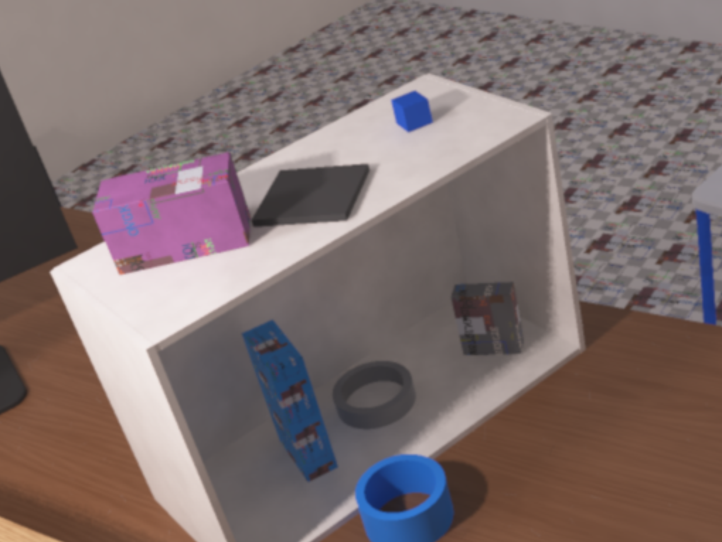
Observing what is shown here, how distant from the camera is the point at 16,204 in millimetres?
1507

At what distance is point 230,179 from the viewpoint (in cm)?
107.8

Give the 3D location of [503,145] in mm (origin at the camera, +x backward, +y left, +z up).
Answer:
(-1165, -146, 129)

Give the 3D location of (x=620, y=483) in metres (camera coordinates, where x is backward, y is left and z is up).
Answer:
(-1.164, -0.270, -0.221)

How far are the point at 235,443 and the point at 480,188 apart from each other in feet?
1.374

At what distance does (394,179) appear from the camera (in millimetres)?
1148

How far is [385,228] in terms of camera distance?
1.383 meters

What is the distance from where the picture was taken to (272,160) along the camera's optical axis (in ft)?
4.080

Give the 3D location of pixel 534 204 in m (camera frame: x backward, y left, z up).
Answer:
(-1.283, -0.196, 0.075)

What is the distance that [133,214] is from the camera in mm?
1073

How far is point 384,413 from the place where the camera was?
1304mm

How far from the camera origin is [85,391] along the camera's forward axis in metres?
1.525

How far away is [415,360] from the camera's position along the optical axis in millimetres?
1404

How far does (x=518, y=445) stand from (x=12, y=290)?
2.993 ft
